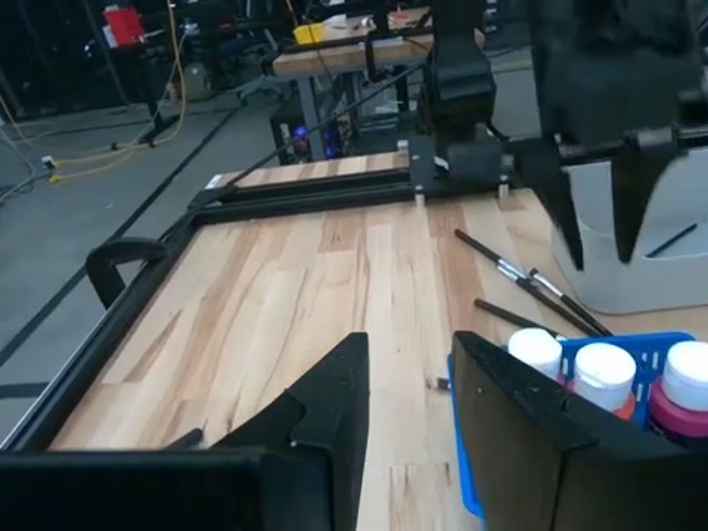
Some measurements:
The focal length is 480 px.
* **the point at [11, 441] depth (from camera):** 0.369 m
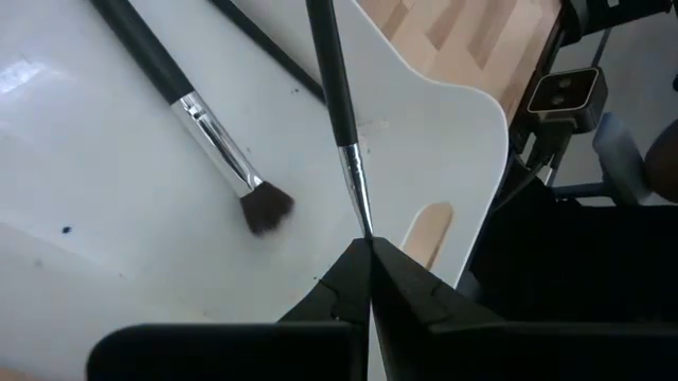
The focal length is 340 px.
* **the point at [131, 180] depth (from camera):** 0.135 m
